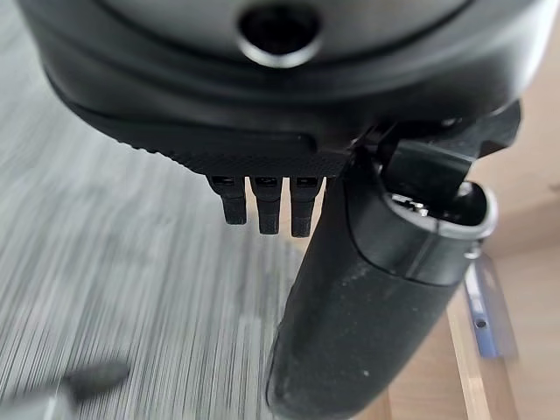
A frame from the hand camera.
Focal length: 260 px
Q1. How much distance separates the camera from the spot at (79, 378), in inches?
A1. About 19 inches

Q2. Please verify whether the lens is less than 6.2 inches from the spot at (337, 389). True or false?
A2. True

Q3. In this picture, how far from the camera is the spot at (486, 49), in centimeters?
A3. About 4 centimeters

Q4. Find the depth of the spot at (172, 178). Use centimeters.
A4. About 71 centimeters

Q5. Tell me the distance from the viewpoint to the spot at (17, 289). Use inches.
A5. About 18 inches

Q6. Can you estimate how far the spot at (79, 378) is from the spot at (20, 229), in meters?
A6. About 0.29 meters

